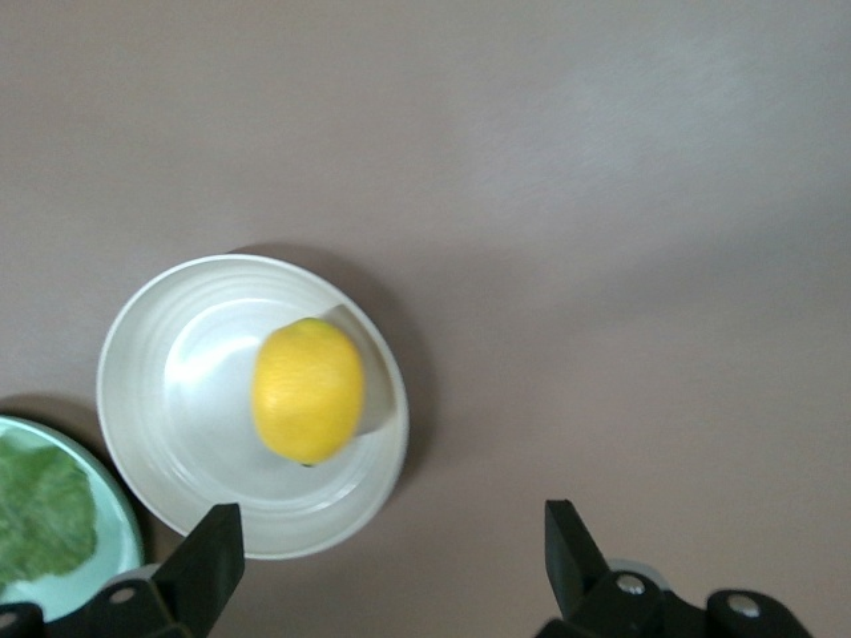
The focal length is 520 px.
Which side edge of the image is the lettuce not nearer to than the lemon, right or left?
A. right
B. left
A
If the lettuce were nudged slightly to the left in the image, would the gap between it and the lemon in the photo shrink?
A. yes
B. no
B
Suppose the image is cut down the middle and the two halves trade places. Would the part of the blue plate at pixel <60, 594> then sit in the left-hand half?
A. no
B. yes
A
A curtain is lowered over the photo from its top edge. Which of the lettuce or the lemon gets covered first?
A. the lemon
B. the lettuce
A
